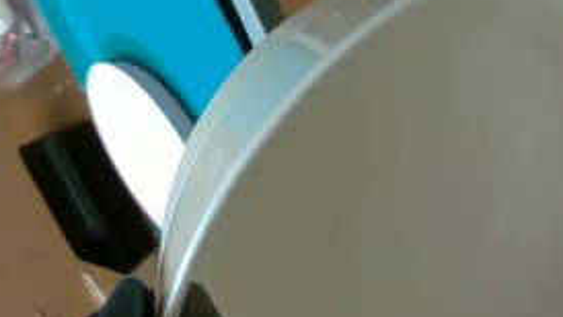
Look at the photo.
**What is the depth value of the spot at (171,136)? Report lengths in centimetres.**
53.3

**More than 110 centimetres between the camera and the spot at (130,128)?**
No

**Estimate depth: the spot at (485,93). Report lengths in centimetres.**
13.1

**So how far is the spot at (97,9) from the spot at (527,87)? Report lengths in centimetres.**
47.9

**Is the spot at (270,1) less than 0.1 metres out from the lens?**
No

